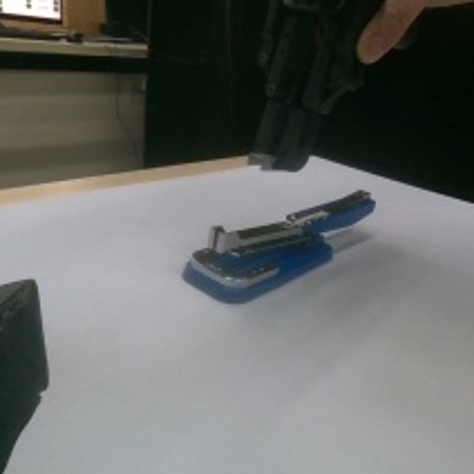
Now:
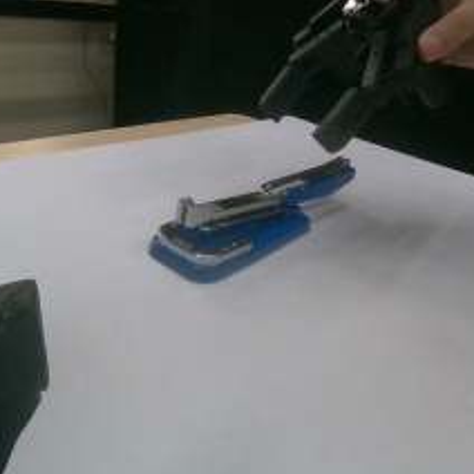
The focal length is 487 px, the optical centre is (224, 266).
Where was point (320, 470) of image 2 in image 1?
[344, 469]
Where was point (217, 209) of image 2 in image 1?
[243, 236]
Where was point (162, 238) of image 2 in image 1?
[194, 263]
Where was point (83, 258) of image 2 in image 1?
[122, 281]
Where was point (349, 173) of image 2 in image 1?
[370, 205]
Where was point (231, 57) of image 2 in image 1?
[256, 102]
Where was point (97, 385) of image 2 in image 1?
[137, 390]
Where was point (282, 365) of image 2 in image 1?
[307, 377]
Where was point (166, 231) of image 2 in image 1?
[199, 257]
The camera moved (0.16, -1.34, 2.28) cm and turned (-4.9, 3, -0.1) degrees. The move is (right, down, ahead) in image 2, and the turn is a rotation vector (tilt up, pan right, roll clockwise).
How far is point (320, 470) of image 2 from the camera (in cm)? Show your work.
In image 1: (344, 469)
Lens distortion: small
With the camera's turn undone = (344, 469) rotated by (4.9, -3, 0.1) degrees = (314, 420)
Disparity in y = 420 - 470 = -50 px
Pixels from centre = 420 - 266 = 154 px
Depth = (focal length × move down - pixels from centre × move ahead) / disparity = (487 × (-1.34) - 154 × 2.28) / (-50) = (-652.58 - 351.12) / (-50) = -1003.7 / (-50) = 20.1 cm
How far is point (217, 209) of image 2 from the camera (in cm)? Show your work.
In image 1: (243, 236)
Lens distortion: small
With the camera's turn undone = (243, 236) rotated by (4.9, -3, 0.1) degrees = (218, 194)
Disparity in y = 194 - 209 = -15 px
Pixels from centre = 194 - 266 = -72 px
Depth = (focal length × move down - pixels from centre × move ahead) / disparity = (487 × (-1.34) - (-72) × 2.28) / (-15) = (-652.58 - (-164.16)) / (-15) = -488.42 / (-15) = 32.6 cm
